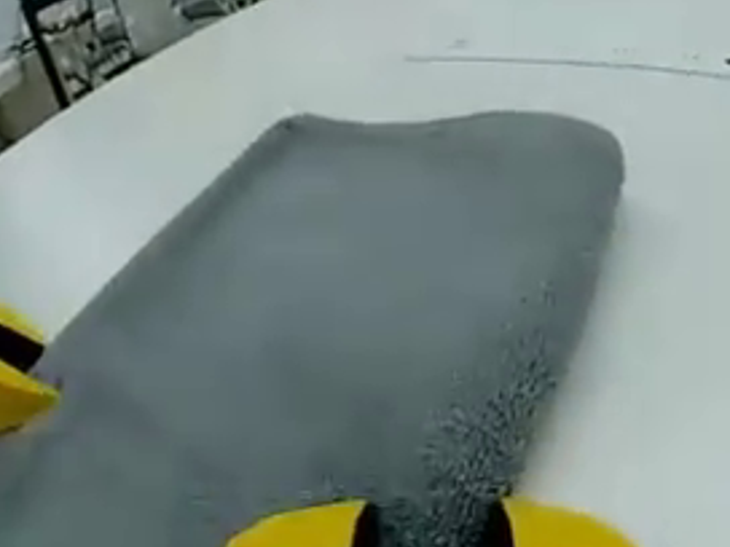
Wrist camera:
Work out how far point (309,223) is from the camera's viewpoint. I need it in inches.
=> 9 inches.
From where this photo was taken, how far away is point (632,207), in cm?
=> 20 centimeters.
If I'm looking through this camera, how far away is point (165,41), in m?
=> 2.83 meters.
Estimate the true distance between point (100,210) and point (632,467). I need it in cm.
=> 33 centimeters.
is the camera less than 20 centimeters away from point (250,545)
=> Yes.
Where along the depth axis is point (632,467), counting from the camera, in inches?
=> 5 inches.
